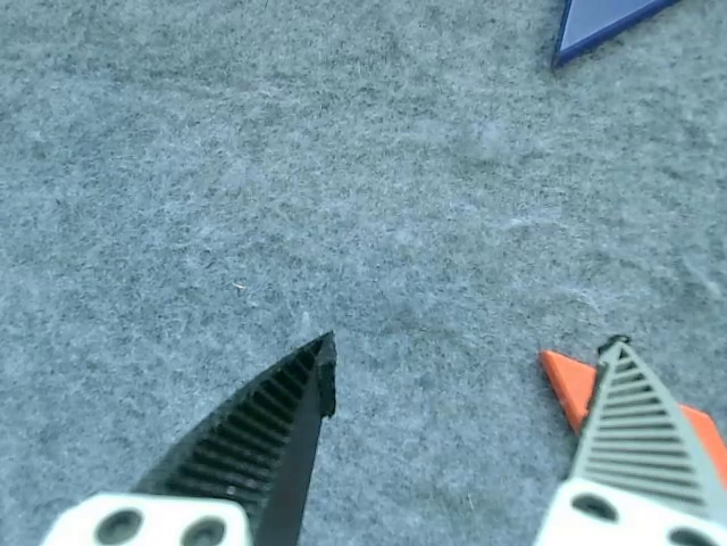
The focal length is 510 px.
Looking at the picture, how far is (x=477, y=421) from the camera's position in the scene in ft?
0.522

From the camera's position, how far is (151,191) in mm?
187

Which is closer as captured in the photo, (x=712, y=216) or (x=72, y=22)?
(x=712, y=216)

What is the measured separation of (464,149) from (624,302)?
0.239 feet

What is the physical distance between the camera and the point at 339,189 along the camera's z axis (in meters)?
0.181

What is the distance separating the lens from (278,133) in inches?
7.39

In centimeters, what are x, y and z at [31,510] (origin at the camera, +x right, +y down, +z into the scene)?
(-10.7, 7.6, 16.4)

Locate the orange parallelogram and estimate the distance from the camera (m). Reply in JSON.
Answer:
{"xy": [567, 379], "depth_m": 0.151}

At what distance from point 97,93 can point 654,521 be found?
0.217 meters

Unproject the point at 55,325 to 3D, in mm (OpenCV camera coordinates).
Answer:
(-106, 18, 178)

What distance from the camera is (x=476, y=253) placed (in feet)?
0.562

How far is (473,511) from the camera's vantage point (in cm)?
15.4

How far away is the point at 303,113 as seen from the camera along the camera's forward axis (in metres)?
0.189

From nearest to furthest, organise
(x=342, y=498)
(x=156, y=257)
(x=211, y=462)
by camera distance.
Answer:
(x=211, y=462)
(x=342, y=498)
(x=156, y=257)

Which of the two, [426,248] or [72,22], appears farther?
[72,22]

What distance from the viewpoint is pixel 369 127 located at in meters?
0.185

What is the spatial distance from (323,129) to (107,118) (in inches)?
3.27

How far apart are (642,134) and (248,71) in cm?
14.3
